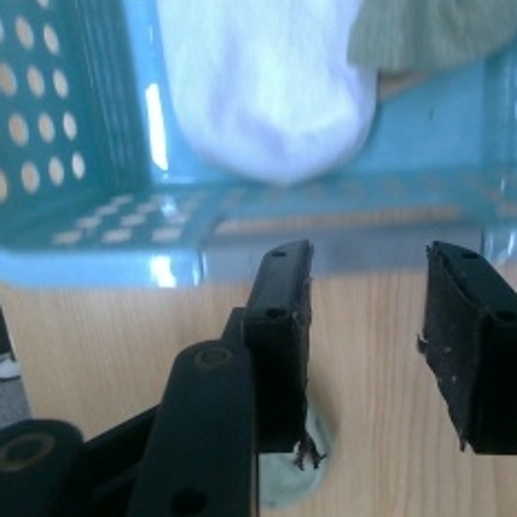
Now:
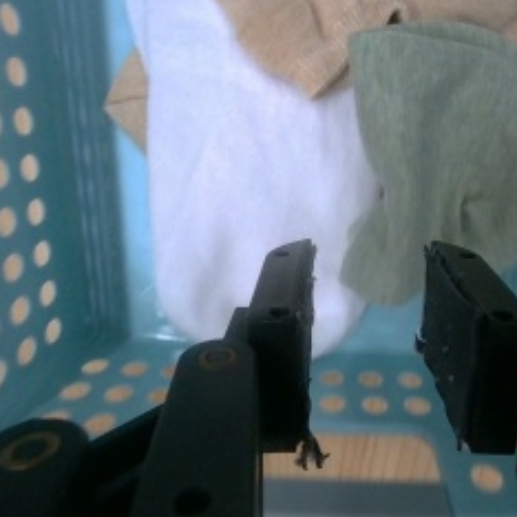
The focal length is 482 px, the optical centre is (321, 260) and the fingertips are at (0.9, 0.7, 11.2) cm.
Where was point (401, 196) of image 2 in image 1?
out of view
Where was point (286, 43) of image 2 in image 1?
out of view
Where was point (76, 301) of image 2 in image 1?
[96, 143]
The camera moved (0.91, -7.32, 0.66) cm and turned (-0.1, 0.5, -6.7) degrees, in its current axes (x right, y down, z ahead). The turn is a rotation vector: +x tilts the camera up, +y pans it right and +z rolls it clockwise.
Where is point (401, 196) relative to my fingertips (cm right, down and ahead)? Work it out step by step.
Match in image 1: out of view, so can't triangulate
Estimated depth ≈ 14.3 cm
Right of the camera = (x − centre x) × depth / focal length = (401 − 321) × 14.3 / 482 = 2.4 cm
Down from the camera = (y − centre y) × depth / focal length = (196 − 260) × 14.3 / 482 = -1.9 cm
From the fingertips = (right, down, depth) − fingertips = (2.4, -1.9, 14.3) − (0.9, 0.7, 11.2) = (1.5, -2.6, 3.1) cm
Is that point where the fingertips would close? no
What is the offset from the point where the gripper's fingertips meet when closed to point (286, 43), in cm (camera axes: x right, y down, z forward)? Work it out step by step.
Match in image 1: out of view, so can't triangulate
Estimated depth ≈ 14.1 cm
Right of the camera = (x − centre x) × depth / focal length = (286 − 321) × 14.1 / 482 = -1.0 cm
Down from the camera = (y − centre y) × depth / focal length = (43 − 260) × 14.1 / 482 = -6.3 cm
From the fingertips = (right, down, depth) − fingertips = (-1.0, -6.3, 14.1) − (0.9, 0.7, 11.2) = (-1.9, -7.0, 2.9) cm
Is that point where the fingertips would close? no
